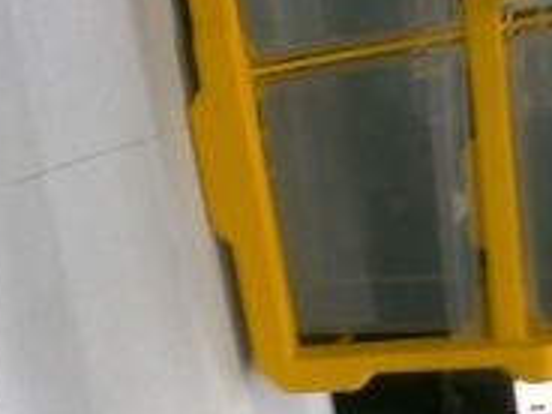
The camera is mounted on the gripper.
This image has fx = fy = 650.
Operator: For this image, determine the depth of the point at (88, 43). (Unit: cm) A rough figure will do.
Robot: About 19 cm from the camera.
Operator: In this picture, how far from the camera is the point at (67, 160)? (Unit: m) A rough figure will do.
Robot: It's 0.18 m away.
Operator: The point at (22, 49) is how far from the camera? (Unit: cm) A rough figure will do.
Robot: About 16 cm.
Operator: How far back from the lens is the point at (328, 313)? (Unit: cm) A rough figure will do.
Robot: Somewhere near 28 cm.
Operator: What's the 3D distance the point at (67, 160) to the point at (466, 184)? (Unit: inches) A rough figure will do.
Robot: They're about 6 in apart.
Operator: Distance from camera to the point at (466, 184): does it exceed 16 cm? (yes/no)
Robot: Yes.
